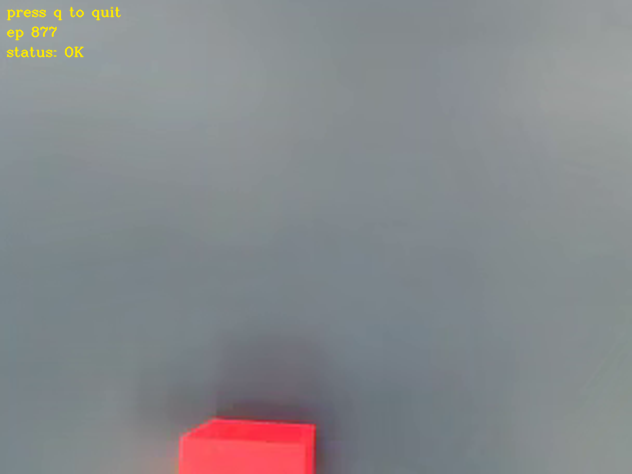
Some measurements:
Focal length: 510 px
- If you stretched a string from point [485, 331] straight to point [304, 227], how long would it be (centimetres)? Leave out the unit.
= 6.8
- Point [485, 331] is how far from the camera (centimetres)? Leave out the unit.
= 16.7
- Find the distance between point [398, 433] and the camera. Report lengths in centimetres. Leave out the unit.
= 16.2
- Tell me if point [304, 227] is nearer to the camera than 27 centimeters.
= Yes
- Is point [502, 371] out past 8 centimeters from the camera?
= Yes
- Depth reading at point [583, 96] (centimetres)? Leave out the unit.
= 18.1
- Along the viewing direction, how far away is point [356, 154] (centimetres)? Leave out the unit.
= 17.8
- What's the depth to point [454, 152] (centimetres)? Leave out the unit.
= 17.8
